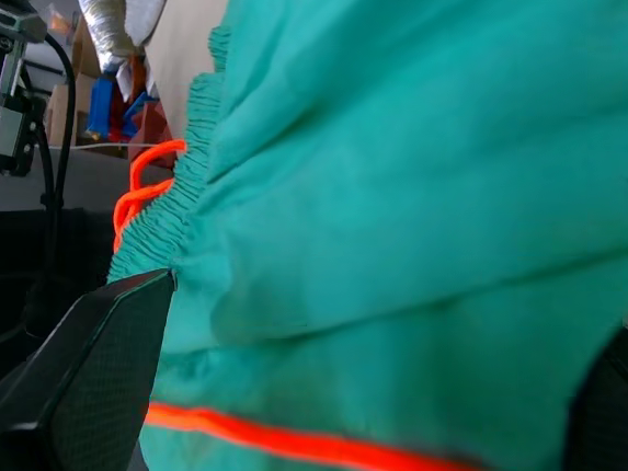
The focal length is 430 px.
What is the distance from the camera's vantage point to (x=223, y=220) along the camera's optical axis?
12.0cm

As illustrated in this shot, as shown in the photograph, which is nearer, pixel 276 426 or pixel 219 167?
pixel 276 426

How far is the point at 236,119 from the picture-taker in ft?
0.395

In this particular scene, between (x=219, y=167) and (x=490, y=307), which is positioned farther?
(x=219, y=167)

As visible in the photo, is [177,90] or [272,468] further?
[177,90]

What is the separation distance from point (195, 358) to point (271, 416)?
0.101 feet

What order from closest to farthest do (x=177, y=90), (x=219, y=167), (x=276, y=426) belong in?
(x=276, y=426), (x=219, y=167), (x=177, y=90)

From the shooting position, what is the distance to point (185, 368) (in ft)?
0.364

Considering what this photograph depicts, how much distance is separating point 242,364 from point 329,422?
2.8 centimetres

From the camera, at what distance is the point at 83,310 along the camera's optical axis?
0.072m

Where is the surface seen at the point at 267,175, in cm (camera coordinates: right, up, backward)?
(-1.2, 1.6, -11.2)

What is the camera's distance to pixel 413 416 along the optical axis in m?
0.074

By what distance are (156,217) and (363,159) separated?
81 mm

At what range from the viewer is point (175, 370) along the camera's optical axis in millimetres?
112

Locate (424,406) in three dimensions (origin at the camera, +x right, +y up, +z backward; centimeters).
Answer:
(1.9, -2.9, -7.3)

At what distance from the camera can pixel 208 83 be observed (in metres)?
0.153

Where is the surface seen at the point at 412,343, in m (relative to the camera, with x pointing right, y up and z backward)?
(0.017, -0.019, -0.076)

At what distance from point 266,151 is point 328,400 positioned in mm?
64

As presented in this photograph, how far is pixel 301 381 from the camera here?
0.090 metres

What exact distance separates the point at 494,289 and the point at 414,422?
0.026 m

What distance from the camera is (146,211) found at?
0.470 ft

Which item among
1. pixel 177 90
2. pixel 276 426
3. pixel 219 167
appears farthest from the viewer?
pixel 177 90

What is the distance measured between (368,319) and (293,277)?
0.022 meters
